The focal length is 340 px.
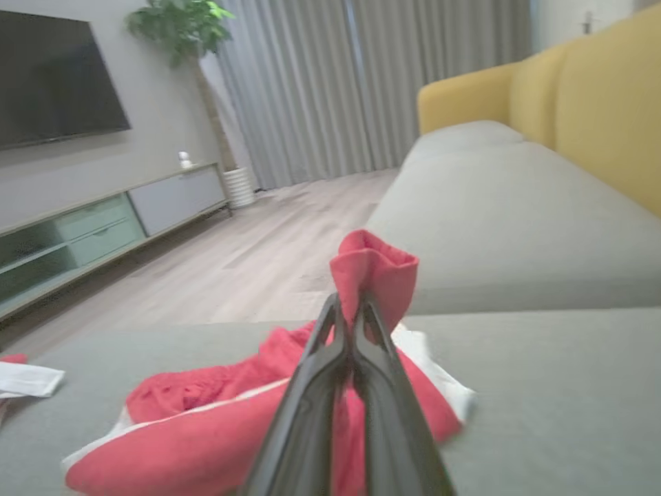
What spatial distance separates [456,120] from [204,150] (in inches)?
89.76

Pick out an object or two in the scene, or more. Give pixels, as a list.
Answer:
- garment (374, 265)

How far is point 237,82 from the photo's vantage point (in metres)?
3.815

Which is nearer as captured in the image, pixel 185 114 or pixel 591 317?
pixel 591 317

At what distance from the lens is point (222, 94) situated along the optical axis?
3.728 meters

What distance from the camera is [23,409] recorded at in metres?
0.375

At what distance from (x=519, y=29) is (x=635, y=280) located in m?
3.346

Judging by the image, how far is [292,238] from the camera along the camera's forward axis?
2.093 m

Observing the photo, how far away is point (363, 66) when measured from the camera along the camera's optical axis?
338.8 cm

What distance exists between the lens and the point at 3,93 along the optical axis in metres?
1.912

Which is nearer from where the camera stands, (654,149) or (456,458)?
(456,458)

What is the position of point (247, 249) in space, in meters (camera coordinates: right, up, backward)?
(-0.501, -0.010, -2.092)

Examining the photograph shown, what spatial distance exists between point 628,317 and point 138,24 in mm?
3557

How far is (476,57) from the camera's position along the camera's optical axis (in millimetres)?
3058

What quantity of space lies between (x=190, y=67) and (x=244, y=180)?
43.97 inches

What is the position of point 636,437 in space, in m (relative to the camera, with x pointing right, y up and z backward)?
(0.180, -0.111, -0.177)

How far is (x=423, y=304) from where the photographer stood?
1.610 feet

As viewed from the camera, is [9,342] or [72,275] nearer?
[9,342]
